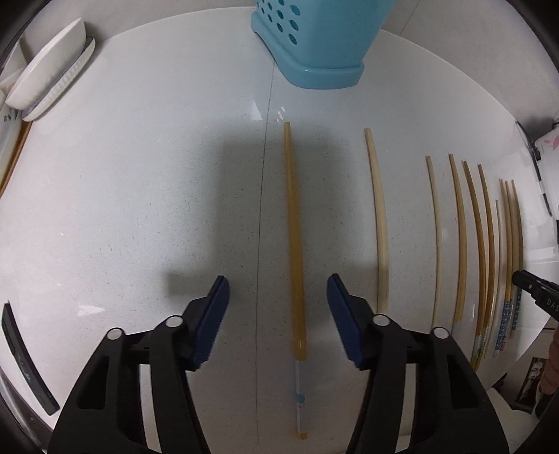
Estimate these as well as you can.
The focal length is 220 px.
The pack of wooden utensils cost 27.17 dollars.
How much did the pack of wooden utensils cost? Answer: The pack of wooden utensils cost 27.17 dollars.
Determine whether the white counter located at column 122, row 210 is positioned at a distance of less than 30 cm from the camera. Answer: yep
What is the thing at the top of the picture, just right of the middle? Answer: It is a light blue plastic container with holes in its side.
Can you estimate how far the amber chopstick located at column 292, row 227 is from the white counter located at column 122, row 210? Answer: They're about 12.7 cm apart.
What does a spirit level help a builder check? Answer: A spirit level helps a builder check whether a surface is perfectly horizontal or vertical.
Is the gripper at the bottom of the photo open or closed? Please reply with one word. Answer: Open
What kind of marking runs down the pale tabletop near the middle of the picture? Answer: A thin dark line
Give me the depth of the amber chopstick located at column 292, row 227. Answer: 13.7 cm.
